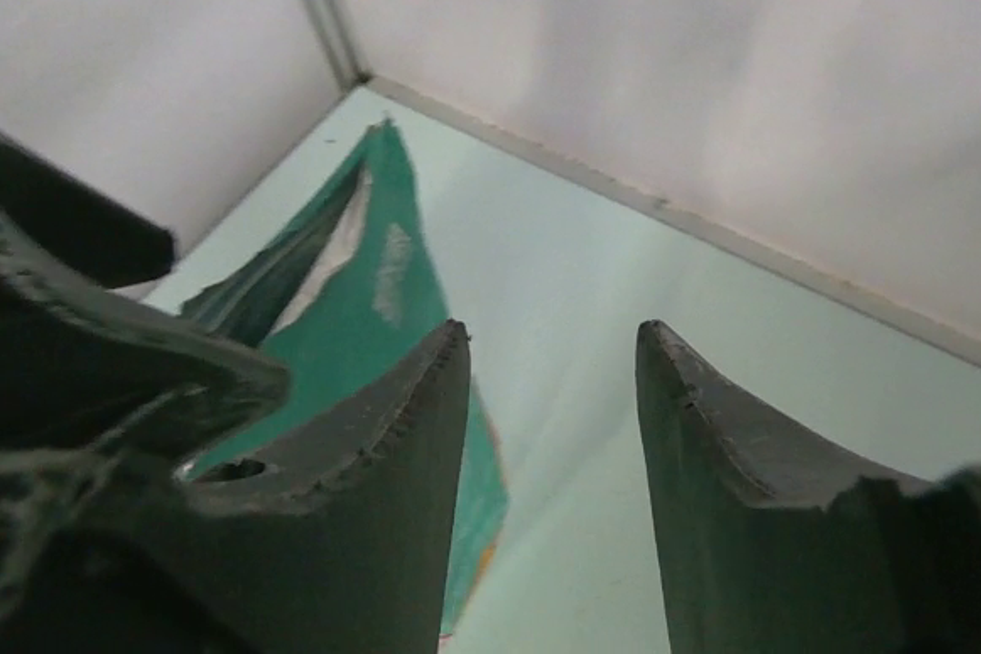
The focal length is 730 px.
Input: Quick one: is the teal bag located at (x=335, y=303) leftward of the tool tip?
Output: yep
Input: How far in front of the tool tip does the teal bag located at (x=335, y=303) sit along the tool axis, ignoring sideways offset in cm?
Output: 5.9 centimetres
